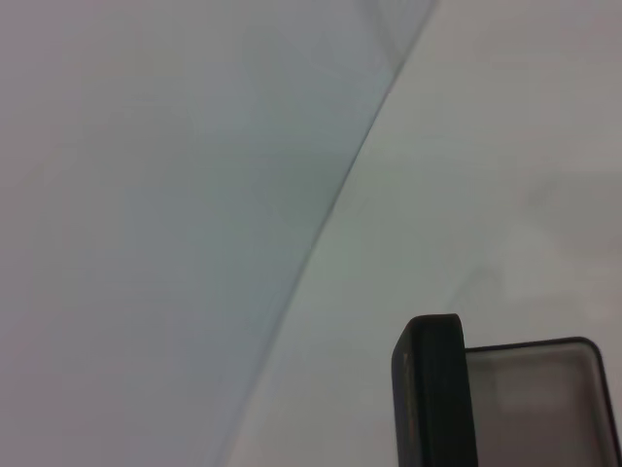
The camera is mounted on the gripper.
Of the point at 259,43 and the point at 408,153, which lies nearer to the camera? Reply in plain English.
Should be the point at 259,43.
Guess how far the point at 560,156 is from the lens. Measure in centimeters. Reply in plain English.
Roughly 40.0 cm.
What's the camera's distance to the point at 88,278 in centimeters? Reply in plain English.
Its depth is about 33.9 cm.
